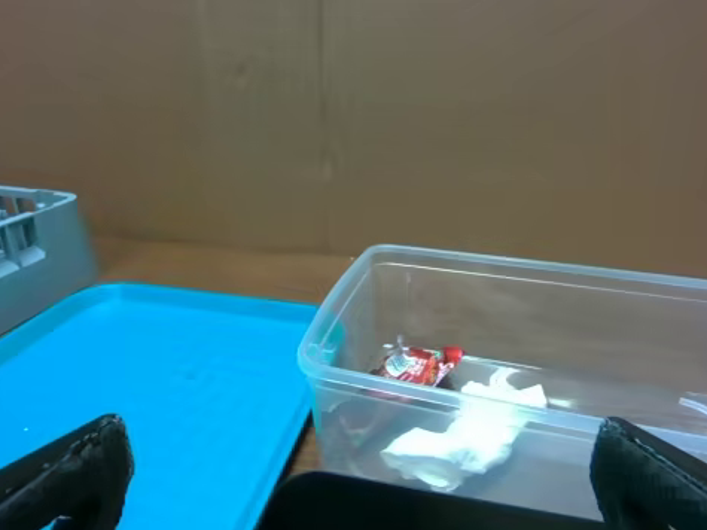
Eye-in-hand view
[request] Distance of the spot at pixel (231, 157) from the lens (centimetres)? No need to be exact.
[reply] About 62 centimetres
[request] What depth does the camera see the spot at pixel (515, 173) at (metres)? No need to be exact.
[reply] About 0.56 metres
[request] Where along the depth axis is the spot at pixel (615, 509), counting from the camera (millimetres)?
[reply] About 87 millimetres
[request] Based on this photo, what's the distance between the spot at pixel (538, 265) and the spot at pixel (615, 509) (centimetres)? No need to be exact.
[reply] About 32 centimetres
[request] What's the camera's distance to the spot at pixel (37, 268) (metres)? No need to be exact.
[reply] About 0.50 metres
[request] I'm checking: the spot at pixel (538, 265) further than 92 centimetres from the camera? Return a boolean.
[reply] False
